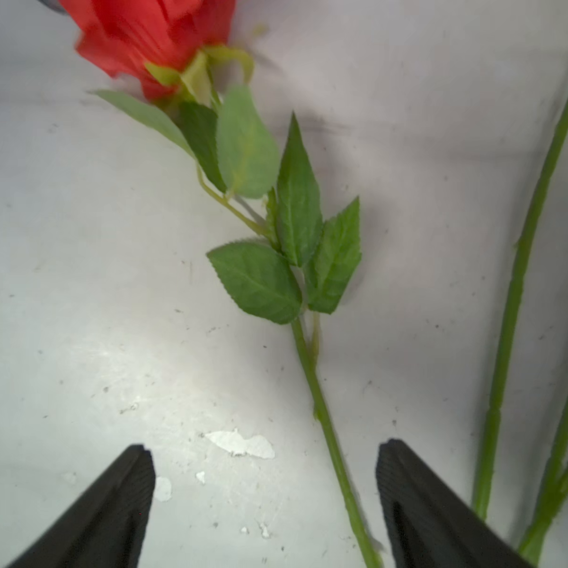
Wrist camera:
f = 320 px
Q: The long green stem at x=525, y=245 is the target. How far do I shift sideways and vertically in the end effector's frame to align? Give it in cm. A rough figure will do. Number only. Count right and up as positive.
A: [13, 3]
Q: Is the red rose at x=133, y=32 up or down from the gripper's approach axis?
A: up
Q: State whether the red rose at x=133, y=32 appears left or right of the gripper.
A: left
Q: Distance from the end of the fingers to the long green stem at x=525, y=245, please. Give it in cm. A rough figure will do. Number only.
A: 15
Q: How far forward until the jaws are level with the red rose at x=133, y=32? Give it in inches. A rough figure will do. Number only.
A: 4
